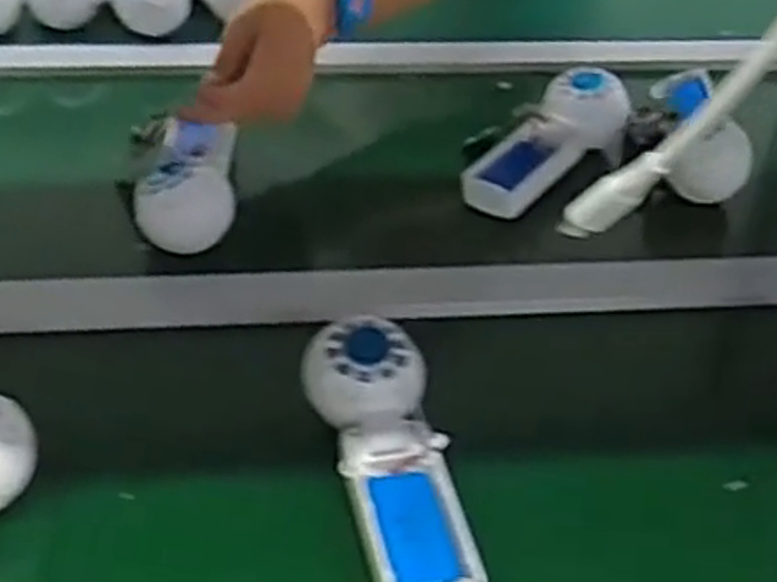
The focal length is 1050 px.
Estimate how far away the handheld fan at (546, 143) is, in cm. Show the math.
Edge pixels: (616, 75), (480, 213)
Actual size: about 15.1 cm
Apparent size = sqrt((616 - 480)^2 + (213 - 75)^2) = 194 px
Distance = focal length * actual size / apparent size = 1050 * 15.1 / 194 = 81.7 cm
